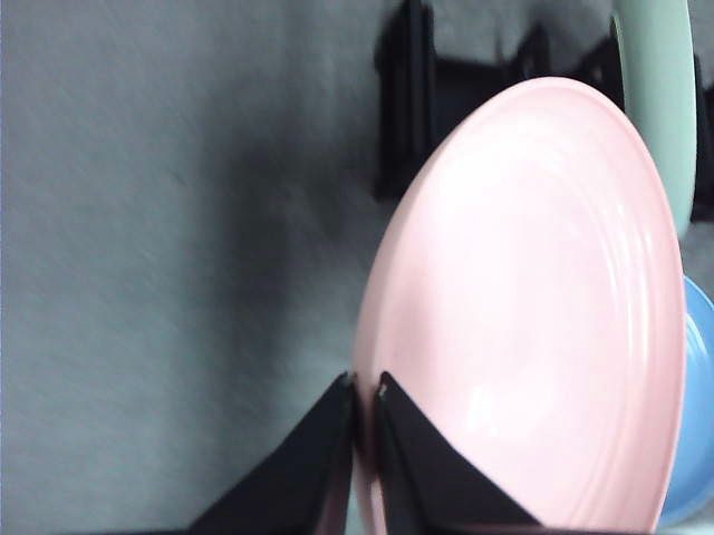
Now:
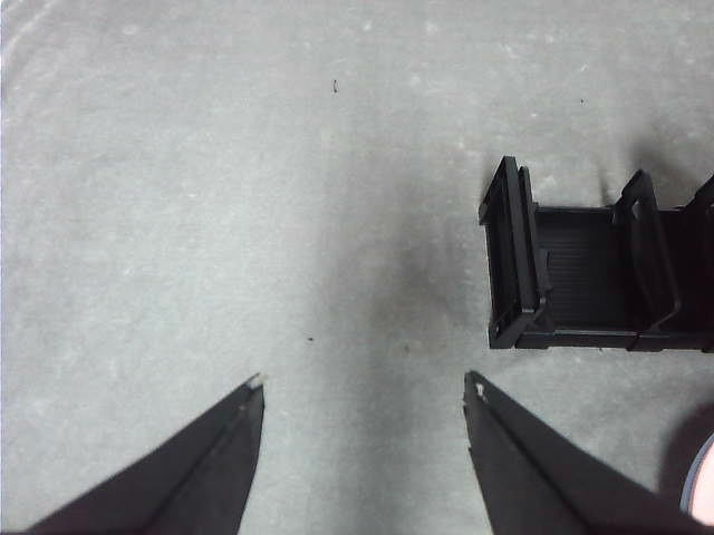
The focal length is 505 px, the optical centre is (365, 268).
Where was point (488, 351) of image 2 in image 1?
[371, 202]
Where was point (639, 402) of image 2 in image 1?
hidden
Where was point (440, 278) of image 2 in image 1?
[327, 122]
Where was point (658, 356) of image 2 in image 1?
hidden
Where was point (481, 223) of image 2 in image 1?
[375, 67]
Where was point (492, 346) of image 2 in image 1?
[376, 194]
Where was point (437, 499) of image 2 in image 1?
[312, 339]
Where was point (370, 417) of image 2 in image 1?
[247, 262]
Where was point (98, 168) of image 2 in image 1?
out of view
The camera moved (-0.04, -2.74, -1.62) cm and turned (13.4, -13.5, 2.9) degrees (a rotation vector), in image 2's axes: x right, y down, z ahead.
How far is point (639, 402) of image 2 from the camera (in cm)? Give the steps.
Match in image 1: hidden, so can't triangulate
Depth ≈ 36.8 cm
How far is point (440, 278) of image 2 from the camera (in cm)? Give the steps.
Match in image 1: (327, 122)
Lens distortion: small
Without the rotation = (327, 122) rotated by (-13.4, 13.5, -2.9) degrees = (442, 243)
Shift in y = 243 - 278 = -35 px
Pixels from centre = 243 - 268 = -25 px
Depth = (focal length × move down - pixels from centre × move ahead) / shift = (505 × (-2.74) - (-25) × (-1.62)) / (-35) = (-1383.7 - 40.5) / (-35) = -1424.2 / (-35) = 40.7 cm
